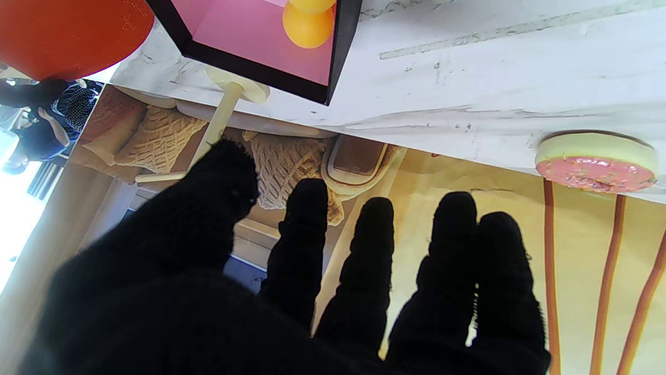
In this picture, how far from the camera is the spot at (x=394, y=57)? Give it in mm. Return JSON. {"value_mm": 279}
What distance is the spot at (x=501, y=67) from the camera at? Give it in mm. Return JSON. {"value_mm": 247}
The spot at (x=168, y=169) is how far from the camera? Give it in mm. Return JSON. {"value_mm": 757}
Identify whichever of the spot at (x=556, y=82) and the doughnut located at (x=594, y=164) lies farther from the camera. Return JSON. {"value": "doughnut located at (x=594, y=164)"}
the camera and the spot at (x=199, y=71) less than 960 mm apart? Return JSON. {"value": true}
Judging from the image, how far is the spot at (x=556, y=82) from the doughnut located at (x=594, y=164)? Give it in mm. Return JSON. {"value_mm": 96}
how far away is the spot at (x=590, y=80) from the camera in this shot
Give it in mm. Return JSON. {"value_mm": 228}
